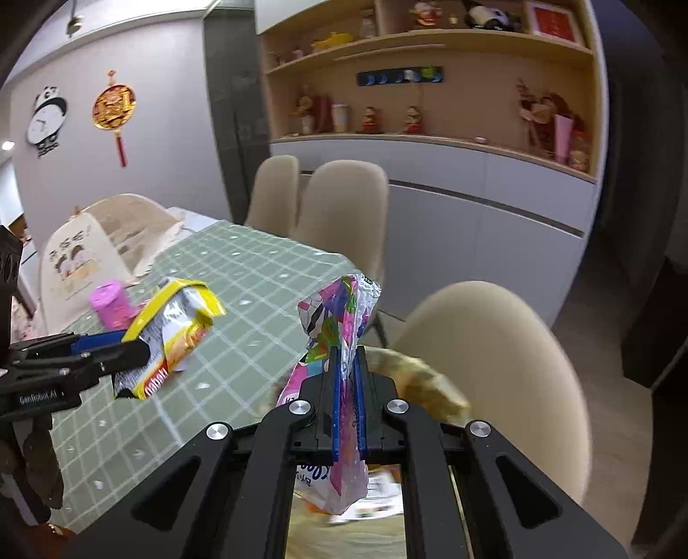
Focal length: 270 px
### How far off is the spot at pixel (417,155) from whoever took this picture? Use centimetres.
93.4 centimetres.

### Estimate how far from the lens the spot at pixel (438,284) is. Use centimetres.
116.7 centimetres.

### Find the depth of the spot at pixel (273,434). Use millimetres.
65 millimetres.

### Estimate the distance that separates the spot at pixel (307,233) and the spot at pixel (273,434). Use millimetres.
1058 millimetres.

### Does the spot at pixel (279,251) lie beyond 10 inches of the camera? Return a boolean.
True

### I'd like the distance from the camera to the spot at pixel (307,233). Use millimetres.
1078 millimetres.

